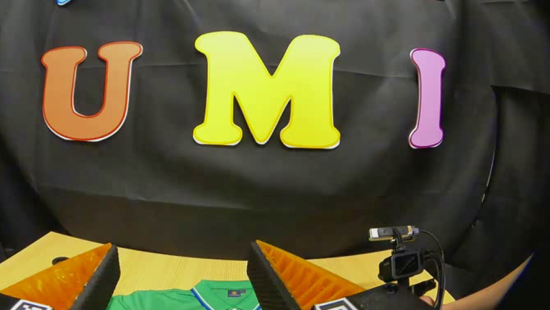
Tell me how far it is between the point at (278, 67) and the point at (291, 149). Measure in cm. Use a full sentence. Going straight from the point at (278, 67) to the point at (291, 149) covers 20.0 centimeters.
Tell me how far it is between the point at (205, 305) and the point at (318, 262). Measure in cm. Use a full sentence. Going straight from the point at (205, 305) to the point at (318, 262) covers 32.3 centimeters.
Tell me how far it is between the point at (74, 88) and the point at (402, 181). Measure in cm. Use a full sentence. Going straight from the point at (74, 88) to the point at (402, 181) covers 87.5 centimeters.
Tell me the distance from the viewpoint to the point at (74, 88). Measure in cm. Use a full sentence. The camera is separated from the point at (74, 88) by 47.8 centimeters.
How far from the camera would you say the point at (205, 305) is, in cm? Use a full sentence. Seen from the camera, the point at (205, 305) lies at a depth of 40.2 centimeters.
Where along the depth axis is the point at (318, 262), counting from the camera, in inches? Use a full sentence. The estimated depth of the point at (318, 262) from the camera is 24.6 inches.
